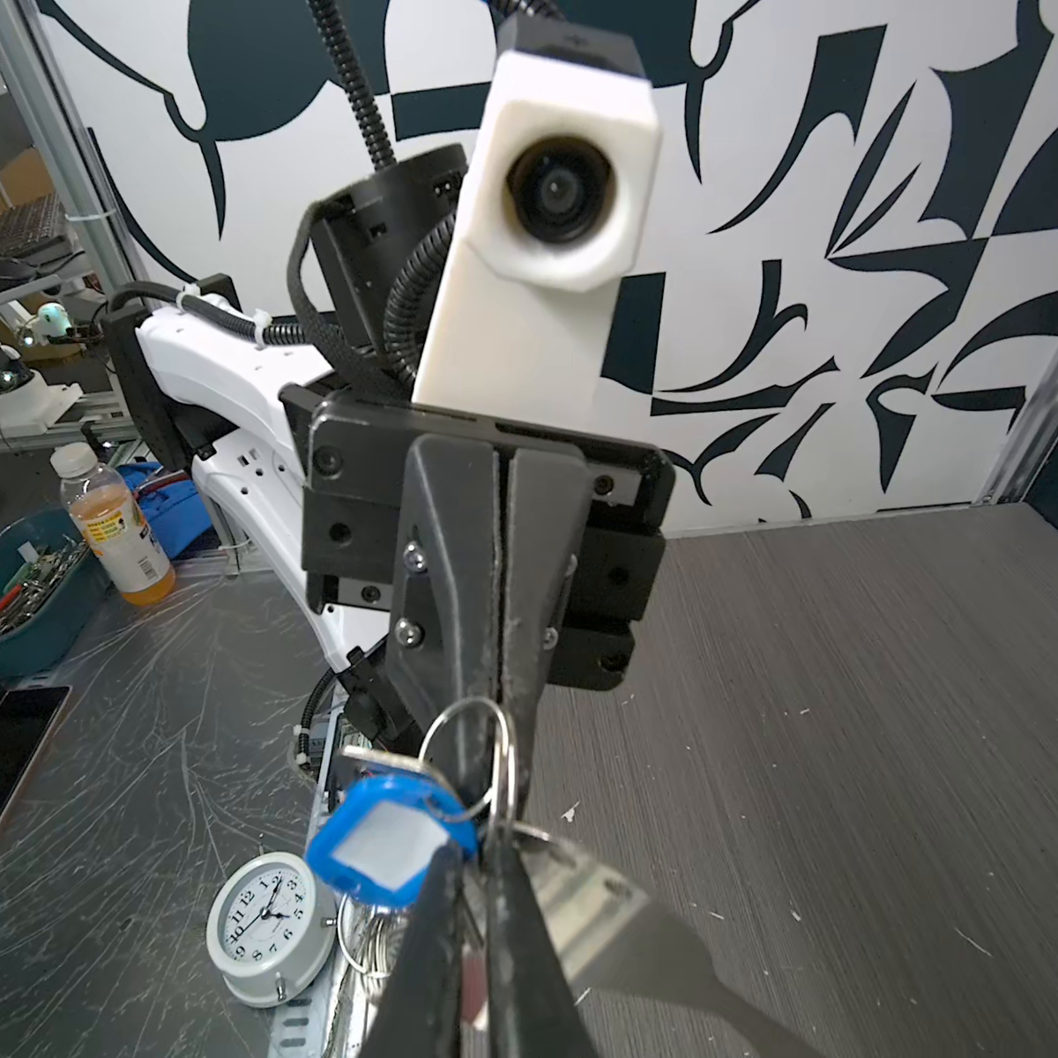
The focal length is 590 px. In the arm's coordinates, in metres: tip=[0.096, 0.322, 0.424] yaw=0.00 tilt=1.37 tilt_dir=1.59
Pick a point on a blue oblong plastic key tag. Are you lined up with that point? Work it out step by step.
Blue oblong plastic key tag: pixel (372, 846)
Going straight down, the gripper lands at: (471, 873)
Gap right in the picture: about -0.014 m
Gap up in the picture: about 0.001 m
Picture right, in the arm's axes = (cos(yaw), sin(yaw)) = (cos(0.00), sin(0.00)) = (1.000, 0.000)
Picture up, in the arm's axes = (-sin(yaw), cos(yaw)) = (0.000, 1.000)
Move = gap right * picture right + gap up * picture up = -0.014 * (1.000, 0.000) + 0.001 * (0.000, 1.000) = (-0.014, 0.001) m
Target = tip + move = (0.096, 0.322) + (-0.014, 0.001) = (0.082, 0.323) m
Distance to move = sqrt((-0.014)^2 + 0.001^2) = 0.014 m
Lined up (within 0.02 m)? 0.014 < 0.02, so yes
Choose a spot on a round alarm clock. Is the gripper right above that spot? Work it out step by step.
Round alarm clock: pixel (272, 912)
Going straight down, the gripper lands at: (471, 873)
Gap right in the picture: about -0.183 m
Gap up in the picture: about 0.138 m (measured in the arm's xy plane; from this camera angle, the point appears below the landing spot)
Picture right, in the arm's axes = (cos(yaw), sin(yaw)) = (cos(0.00), sin(0.00)) = (1.000, 0.000)
Picture up, in the arm's axes = (-sin(yaw), cos(yaw)) = (0.000, 1.000)
Move = gap right * picture right + gap up * picture up = -0.183 * (1.000, 0.000) + 0.138 * (0.000, 1.000) = (-0.183, 0.138) m
Target = tip + move = (0.096, 0.322) + (-0.183, 0.138) = (-0.087, 0.460) m
Distance to move = sqrt((-0.183)^2 + 0.138^2) = 0.229 m
Lined up (within 0.02 m)? 0.229 >= 0.02, so no
